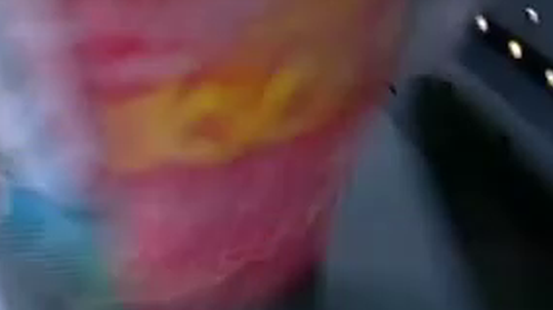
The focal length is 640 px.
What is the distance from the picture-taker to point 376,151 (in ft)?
0.88

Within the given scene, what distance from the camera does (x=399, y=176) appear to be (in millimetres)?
262

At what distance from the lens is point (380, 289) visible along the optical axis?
9.38 inches

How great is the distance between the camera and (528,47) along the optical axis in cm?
23.0

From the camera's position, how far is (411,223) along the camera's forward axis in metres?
0.25
